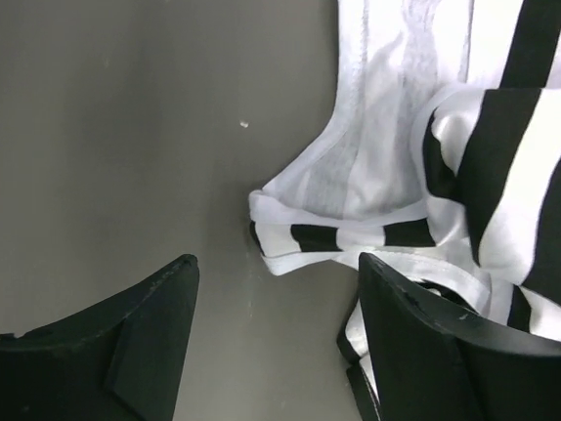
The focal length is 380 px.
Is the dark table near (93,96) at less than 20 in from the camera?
Yes
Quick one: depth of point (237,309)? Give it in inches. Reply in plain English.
The distance between the lens and point (237,309) is 8.0 in.
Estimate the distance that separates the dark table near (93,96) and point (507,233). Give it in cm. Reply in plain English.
The distance separating the dark table near (93,96) and point (507,233) is roughly 18.2 cm.
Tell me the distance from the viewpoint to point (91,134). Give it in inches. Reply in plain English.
Point (91,134) has a depth from the camera of 6.8 in.
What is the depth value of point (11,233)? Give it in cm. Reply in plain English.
Measured from the camera, point (11,233) is 17.0 cm away.
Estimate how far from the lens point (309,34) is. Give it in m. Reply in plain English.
Point (309,34) lies at roughly 0.195 m from the camera.
